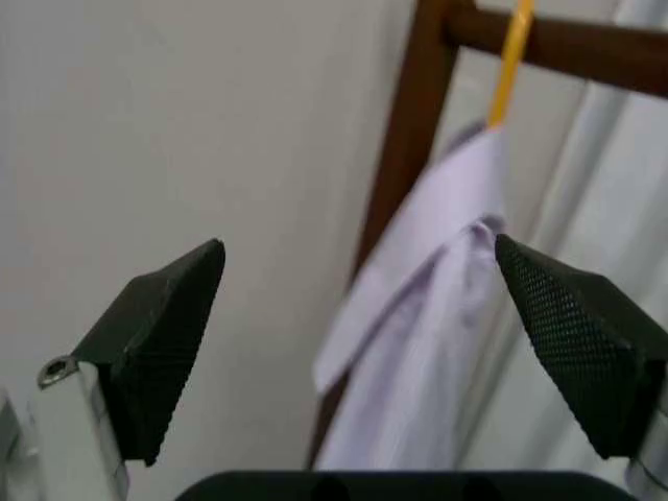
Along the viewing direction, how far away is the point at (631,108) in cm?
45.3

